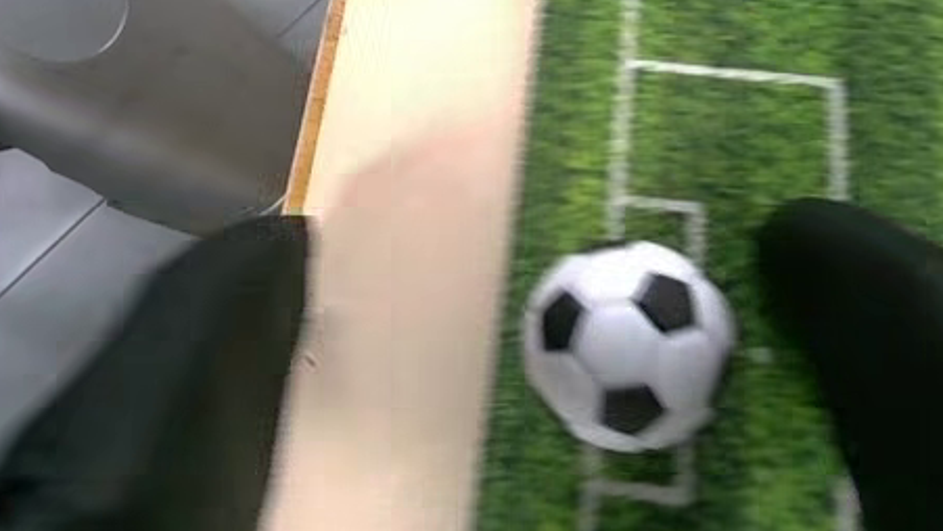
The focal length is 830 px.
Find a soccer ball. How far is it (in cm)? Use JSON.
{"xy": [624, 331], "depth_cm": 9.0}
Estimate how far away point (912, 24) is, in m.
0.122
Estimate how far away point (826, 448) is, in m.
0.099
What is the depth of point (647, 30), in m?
0.125
